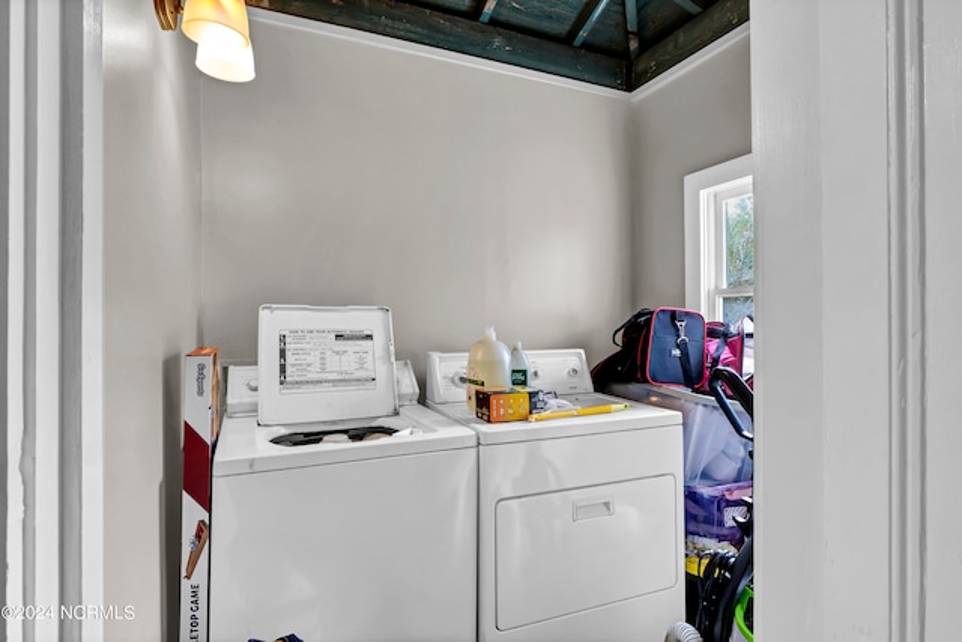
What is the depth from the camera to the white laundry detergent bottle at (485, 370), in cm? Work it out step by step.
Edges: (491, 327), (475, 412)
Physical size across the line of sight: about 31.9 cm
Size in pixels = sqrt((491 - 475)^2 + (412 - 327)^2) = 86 px
Focal length: about 480 px
Distance from the camera = focal length * physical size / size in pixels = 480 * 31.9 / 86 = 178.0 cm
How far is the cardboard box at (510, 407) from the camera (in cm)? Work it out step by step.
Edges: (475, 406), (544, 404)
Physical size across the line of sight: about 22.7 cm
Size in pixels = sqrt((544 - 475)^2 + (406 - 404)^2) = 69 px
Distance from the camera = focal length * physical size / size in pixels = 480 * 22.7 / 69 = 157.9 cm
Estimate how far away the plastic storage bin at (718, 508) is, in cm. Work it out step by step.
Edges: (684, 494), (751, 494)
Physical size across the line of sight: about 24.0 cm
Size in pixels = 751 - 684 = 67 px
Distance from the camera = focal length * physical size / size in pixels = 480 * 24.0 / 67 = 171.9 cm
